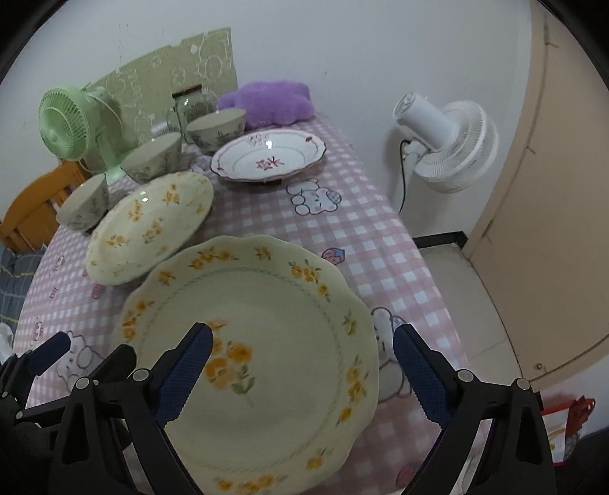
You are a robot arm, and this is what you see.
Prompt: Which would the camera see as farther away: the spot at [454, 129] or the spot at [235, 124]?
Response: I think the spot at [454, 129].

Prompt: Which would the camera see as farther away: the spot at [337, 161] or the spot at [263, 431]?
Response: I think the spot at [337, 161].

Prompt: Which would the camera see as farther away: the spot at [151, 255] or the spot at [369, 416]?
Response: I think the spot at [151, 255].

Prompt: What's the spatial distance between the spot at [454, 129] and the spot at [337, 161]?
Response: Looks like 0.358 m.

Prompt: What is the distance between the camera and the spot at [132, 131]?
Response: It's 0.460 m away.

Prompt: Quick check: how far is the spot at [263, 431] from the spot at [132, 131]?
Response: Approximately 0.746 m.

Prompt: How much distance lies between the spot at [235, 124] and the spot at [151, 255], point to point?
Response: Roughly 0.278 m.

